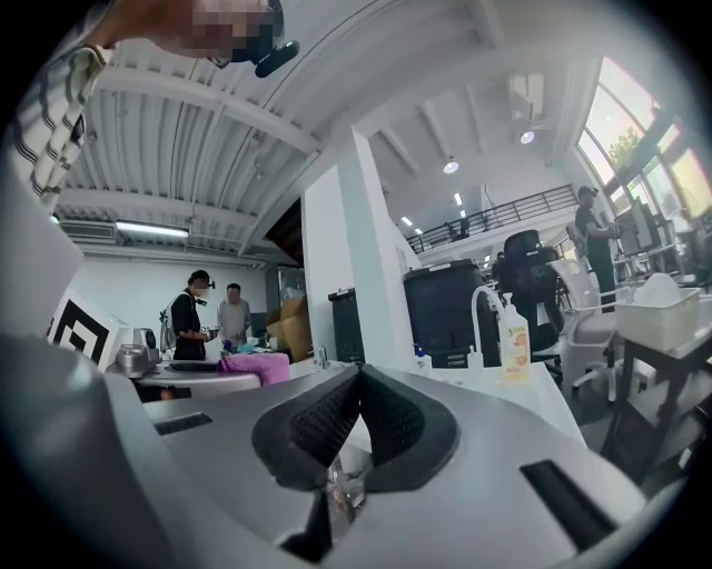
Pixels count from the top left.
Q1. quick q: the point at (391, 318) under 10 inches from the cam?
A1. Nope

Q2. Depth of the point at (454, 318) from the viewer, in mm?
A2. 927 millimeters

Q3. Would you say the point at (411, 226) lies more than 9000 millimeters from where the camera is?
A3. Nope

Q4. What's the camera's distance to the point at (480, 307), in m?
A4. 0.877 meters

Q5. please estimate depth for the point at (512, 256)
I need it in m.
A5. 0.924 meters

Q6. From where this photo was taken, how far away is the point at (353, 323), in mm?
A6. 1409 millimeters

